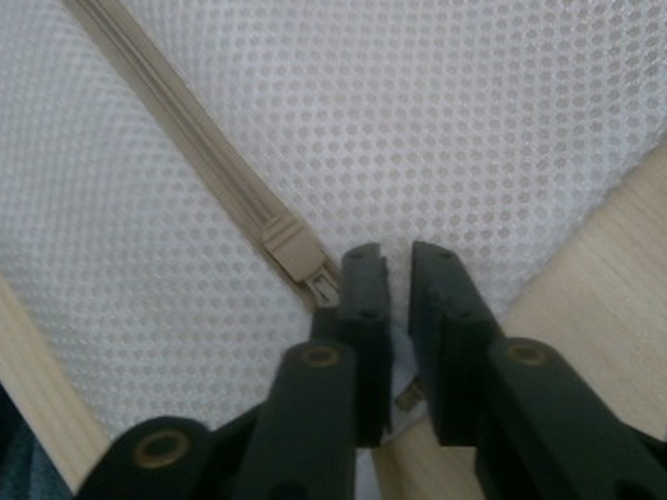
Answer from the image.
measured depth of the spot at pixel (163, 441): 2.2 inches
slider visible: Y
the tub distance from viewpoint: Not in this picture
